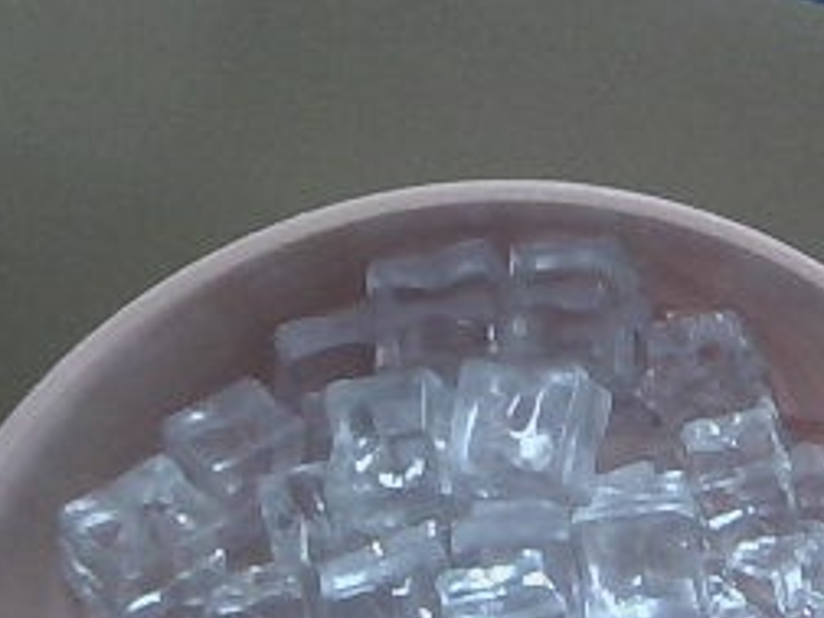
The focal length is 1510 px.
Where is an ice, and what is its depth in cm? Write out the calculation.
Pixel: (528, 420)
Edge pixels: (454, 429), (601, 435)
Size in pixels = sqrt((601 - 454)**2 + (435 - 429)**2) = 147 px
Actual size ~ 2.7 cm
Depth = focal length * actual size / size in pixels = 1510 * 2.7 / 147 = 27.7 cm
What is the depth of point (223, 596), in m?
0.291
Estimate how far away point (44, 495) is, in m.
0.267
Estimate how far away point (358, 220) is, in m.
0.244
